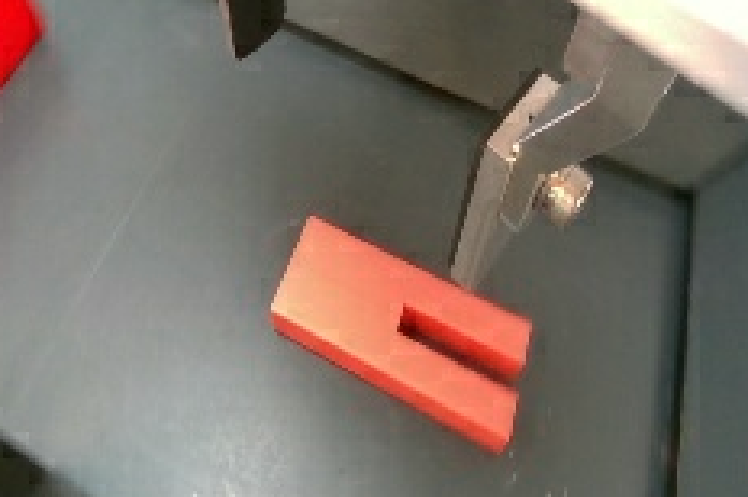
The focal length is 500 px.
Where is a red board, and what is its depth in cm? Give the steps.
Location: (365, 311)
Edges: (284, 276), (508, 384)
Size in the image = √((508 − 284)² + (384 − 276)²) = 249 px
Actual size ≈ 10.0 cm
Depth = focal length × actual size ÷ size in the image = 500 × 10.0 ÷ 249 = 20.1 cm
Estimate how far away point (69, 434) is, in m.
0.202
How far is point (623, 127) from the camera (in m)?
0.096
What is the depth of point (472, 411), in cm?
19.0
